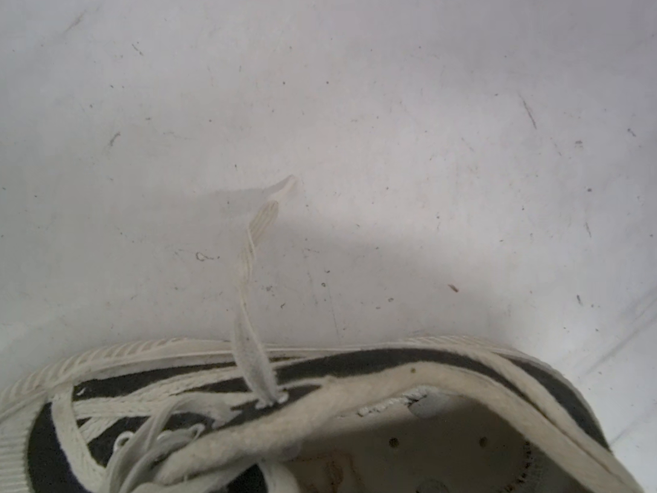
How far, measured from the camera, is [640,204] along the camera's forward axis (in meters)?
0.210

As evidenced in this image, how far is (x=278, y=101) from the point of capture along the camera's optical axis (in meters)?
0.179

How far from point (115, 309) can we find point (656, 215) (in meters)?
0.246

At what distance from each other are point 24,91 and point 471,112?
19.3cm

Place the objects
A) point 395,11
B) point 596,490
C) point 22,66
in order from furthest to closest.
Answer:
1. point 395,11
2. point 22,66
3. point 596,490

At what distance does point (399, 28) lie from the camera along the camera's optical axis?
19.3 cm

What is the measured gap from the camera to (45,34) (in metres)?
0.161

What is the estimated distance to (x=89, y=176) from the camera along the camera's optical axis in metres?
0.161

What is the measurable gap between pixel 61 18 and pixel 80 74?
0.023 meters

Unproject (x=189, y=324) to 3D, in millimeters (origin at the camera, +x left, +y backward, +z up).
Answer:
(59, -164, -31)

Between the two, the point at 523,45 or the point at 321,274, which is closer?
the point at 321,274

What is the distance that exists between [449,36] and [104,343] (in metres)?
0.196

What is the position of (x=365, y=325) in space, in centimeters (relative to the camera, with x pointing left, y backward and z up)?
(-1.5, -17.9, -3.3)

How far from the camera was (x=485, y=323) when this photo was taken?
0.190 meters

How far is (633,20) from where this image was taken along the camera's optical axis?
8.53 inches

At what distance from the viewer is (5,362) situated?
148 mm

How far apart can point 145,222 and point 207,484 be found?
113 mm

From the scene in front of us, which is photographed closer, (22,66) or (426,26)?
(22,66)

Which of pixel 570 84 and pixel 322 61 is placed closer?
pixel 322 61

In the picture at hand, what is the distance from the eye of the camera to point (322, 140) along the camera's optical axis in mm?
182

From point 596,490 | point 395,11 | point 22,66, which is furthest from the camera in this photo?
point 395,11

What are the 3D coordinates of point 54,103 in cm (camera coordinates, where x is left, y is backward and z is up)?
(11.5, -16.0, 5.6)
